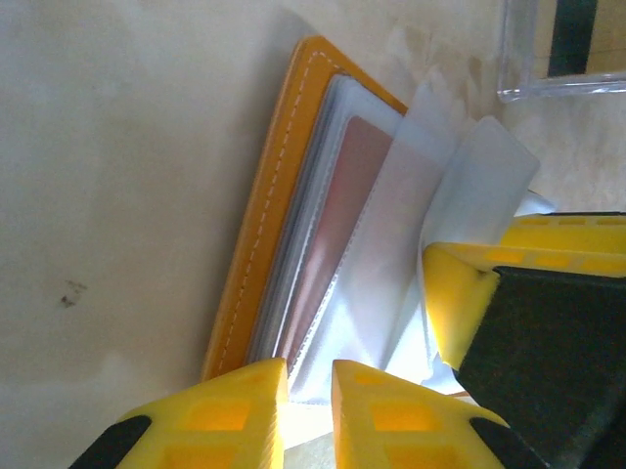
(1) Estimate depth: pixel (x=519, y=406). Tell me briefly.
Solution: Depth: 0.098 m.
(2) What's the range from the camera to pixel (x=136, y=67)? Tell me briefly.
Solution: Estimated at 0.070 m.
(3) Which is closest to the camera between pixel (x=598, y=255) and pixel (x=377, y=414)? Answer in a sentence.
Solution: I'd say pixel (x=377, y=414).
